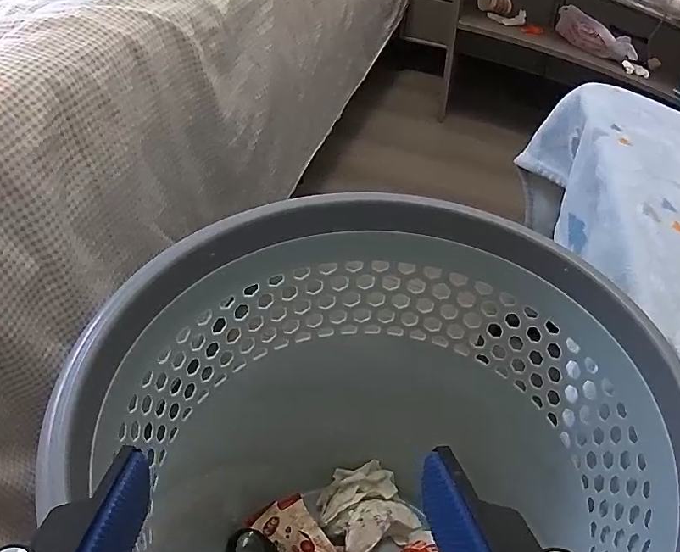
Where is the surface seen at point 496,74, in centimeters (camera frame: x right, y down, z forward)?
(53.9, -69.3, 163.5)

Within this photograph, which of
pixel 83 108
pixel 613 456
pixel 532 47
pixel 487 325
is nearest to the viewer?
pixel 613 456

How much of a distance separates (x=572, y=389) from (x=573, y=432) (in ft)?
0.077

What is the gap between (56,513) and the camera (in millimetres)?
78

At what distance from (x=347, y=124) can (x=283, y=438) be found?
109.3cm

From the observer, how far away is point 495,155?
50.32 inches

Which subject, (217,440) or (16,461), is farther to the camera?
(16,461)

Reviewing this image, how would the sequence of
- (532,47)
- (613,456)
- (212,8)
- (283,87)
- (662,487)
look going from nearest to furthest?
(662,487) < (613,456) < (212,8) < (283,87) < (532,47)

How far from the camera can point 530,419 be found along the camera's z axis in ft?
0.929

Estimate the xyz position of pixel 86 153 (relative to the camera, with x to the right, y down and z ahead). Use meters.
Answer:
(-0.197, -0.102, 0.372)

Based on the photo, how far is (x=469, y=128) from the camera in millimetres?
1368

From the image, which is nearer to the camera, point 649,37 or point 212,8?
point 212,8

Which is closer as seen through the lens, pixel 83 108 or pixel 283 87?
pixel 83 108

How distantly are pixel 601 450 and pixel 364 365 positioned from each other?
153 mm

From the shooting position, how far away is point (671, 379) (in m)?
0.192

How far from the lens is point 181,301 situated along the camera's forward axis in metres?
0.230

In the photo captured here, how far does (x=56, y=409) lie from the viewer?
0.523ft

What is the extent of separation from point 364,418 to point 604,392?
0.172m

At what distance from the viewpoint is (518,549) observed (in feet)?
0.257

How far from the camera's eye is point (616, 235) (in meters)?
0.329

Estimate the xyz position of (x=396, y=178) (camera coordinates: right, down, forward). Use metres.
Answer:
(0.127, -0.218, 1.149)

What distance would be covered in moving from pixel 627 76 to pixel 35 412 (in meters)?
1.377

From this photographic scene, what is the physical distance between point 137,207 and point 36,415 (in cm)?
20.7
